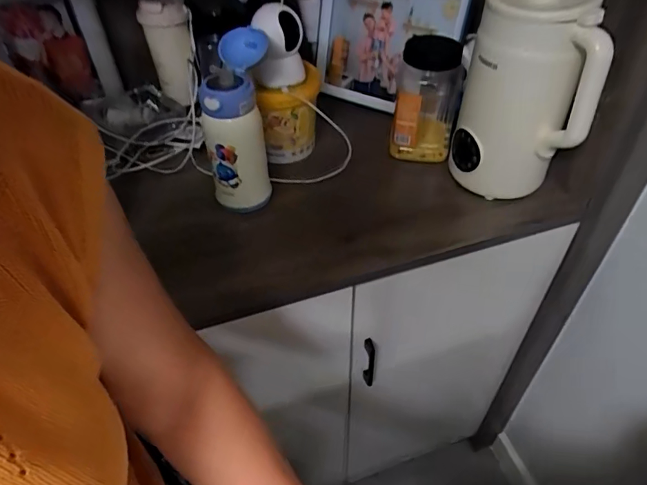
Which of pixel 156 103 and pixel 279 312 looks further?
pixel 156 103

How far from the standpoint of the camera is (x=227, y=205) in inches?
28.03

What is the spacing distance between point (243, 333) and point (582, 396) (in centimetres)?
81.6

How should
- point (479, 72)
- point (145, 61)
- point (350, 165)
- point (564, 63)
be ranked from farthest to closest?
point (145, 61)
point (350, 165)
point (479, 72)
point (564, 63)

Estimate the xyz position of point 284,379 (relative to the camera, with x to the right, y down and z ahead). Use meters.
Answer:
(-0.060, 0.211, 0.729)

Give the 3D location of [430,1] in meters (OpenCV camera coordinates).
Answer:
(0.189, -0.427, 0.844)

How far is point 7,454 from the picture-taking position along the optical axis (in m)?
0.197

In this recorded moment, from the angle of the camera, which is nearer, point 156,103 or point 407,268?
point 407,268

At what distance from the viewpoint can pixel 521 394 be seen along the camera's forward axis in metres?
1.188

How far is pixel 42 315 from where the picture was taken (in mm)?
211

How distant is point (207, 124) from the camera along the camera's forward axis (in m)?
0.667

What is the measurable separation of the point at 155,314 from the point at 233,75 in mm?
386

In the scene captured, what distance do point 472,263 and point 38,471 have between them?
1.907ft

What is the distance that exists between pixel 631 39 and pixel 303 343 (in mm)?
576

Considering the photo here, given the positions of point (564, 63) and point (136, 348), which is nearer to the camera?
point (136, 348)

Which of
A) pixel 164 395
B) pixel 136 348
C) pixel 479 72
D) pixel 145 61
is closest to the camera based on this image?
pixel 136 348

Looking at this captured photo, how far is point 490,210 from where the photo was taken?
719mm

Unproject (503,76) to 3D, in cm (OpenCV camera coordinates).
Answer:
(23.7, -21.8, 62.3)

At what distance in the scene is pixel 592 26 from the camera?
546 millimetres

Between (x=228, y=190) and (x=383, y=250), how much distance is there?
237 millimetres

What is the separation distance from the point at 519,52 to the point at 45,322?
0.569 metres

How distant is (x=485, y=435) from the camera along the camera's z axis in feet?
4.344

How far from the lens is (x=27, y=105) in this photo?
208mm
